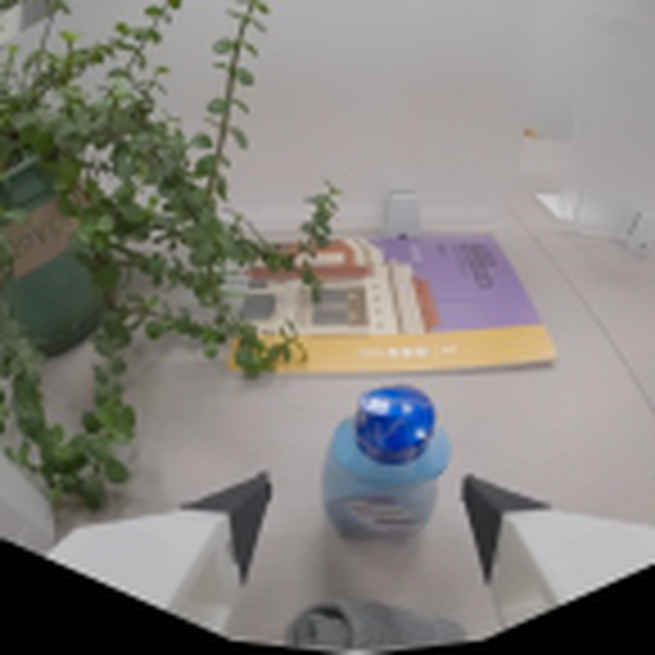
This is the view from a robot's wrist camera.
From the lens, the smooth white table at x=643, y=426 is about 223 mm away.
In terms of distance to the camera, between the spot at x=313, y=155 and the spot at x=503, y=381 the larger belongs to the spot at x=313, y=155.
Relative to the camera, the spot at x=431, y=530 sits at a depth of 194 mm.
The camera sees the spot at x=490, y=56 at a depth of 295 mm.
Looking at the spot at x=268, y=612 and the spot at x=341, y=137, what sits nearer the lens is the spot at x=268, y=612.
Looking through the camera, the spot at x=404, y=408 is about 126 mm away.
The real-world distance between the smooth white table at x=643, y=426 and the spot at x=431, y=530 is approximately 189 mm.
